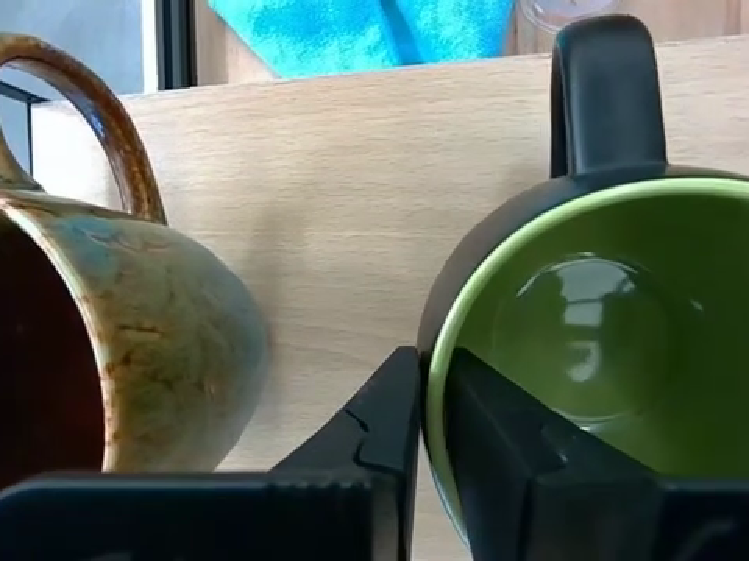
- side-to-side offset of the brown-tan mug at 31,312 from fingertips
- Seen from the wrist camera, the brown-tan mug at 31,312 is offset from the fingertips by 0.13 metres to the left.
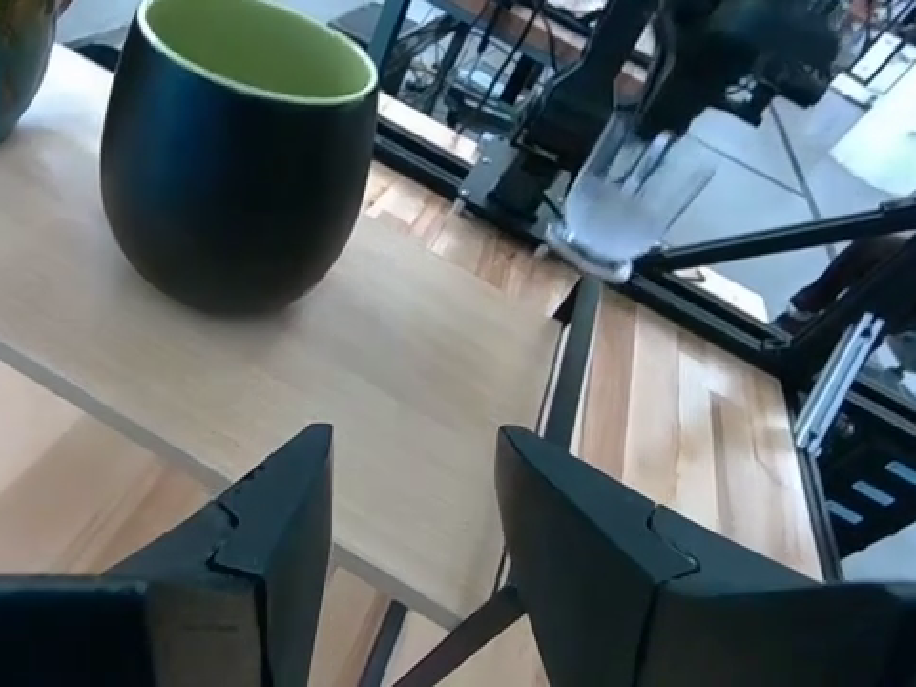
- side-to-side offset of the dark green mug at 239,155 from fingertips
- Seen from the wrist camera, the dark green mug at 239,155 is offset from the fingertips by 0.05 metres to the left.
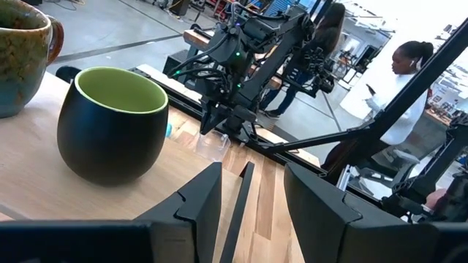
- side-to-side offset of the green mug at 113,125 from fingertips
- Seen from the wrist camera, the green mug at 113,125 is offset from the fingertips by 0.12 metres to the left.
